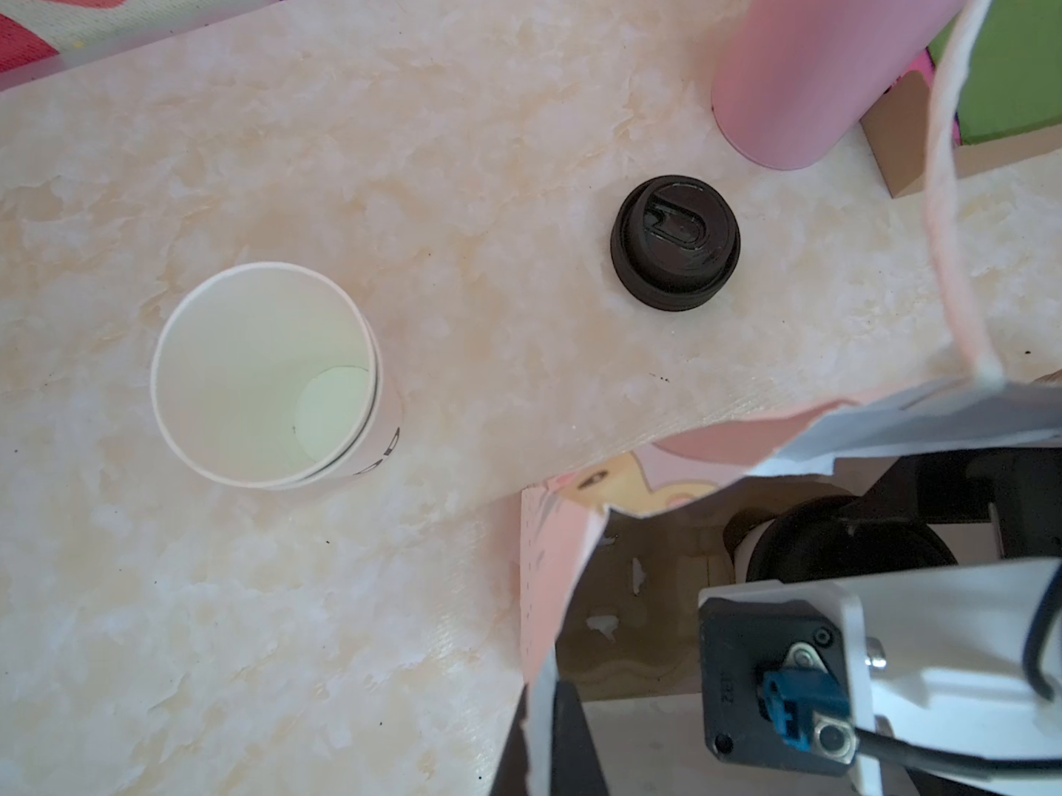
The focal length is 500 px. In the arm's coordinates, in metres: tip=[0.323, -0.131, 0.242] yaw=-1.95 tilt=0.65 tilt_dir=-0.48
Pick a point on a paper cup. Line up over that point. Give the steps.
Paper cup: pixel (274, 398)
Spot straight below the gripper: (520, 572)
Gap right in the image ~ -0.139 m
Gap up in the image ~ 0.094 m
Image right, in the arm's axes = (cos(yaw), sin(yaw)) = (cos(-1.95), sin(-1.95)) = (-0.370, -0.929)
Image up, in the arm's axes = (-sin(yaw), cos(yaw)) = (0.929, -0.370)
Move = gap right * image right + gap up * image up = -0.139 * (-0.370, -0.929) + 0.094 * (0.929, -0.370) = (0.139, 0.094) m
Goal = tip + move = (0.323, -0.131) + (0.139, 0.094) = (0.462, -0.037) m
Distance to move = sqrt(0.139**2 + 0.094**2) = 0.168 m
Already lined up (within 0.02 m)? 0.168 >= 0.02, so no
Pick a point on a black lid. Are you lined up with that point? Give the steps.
Black lid: pixel (674, 228)
Spot straight below the gripper: (520, 572)
Gap right in the image ~ 0.101 m
Gap up in the image ~ 0.214 m
Image right, in the arm's axes = (cos(yaw), sin(yaw)) = (cos(-1.95), sin(-1.95)) = (-0.370, -0.929)
Image up, in the arm's axes = (-sin(yaw), cos(yaw)) = (0.929, -0.370)
Move = gap right * image right + gap up * image up = 0.101 * (-0.370, -0.929) + 0.214 * (0.929, -0.370) = (0.161, -0.173) m
Goal = tip + move = (0.323, -0.131) + (0.161, -0.173) = (0.484, -0.304) m
Distance to move = sqrt(0.161**2 + (-0.173)**2) = 0.236 m
Lined up (within 0.02 m)? 0.236 >= 0.02, so no
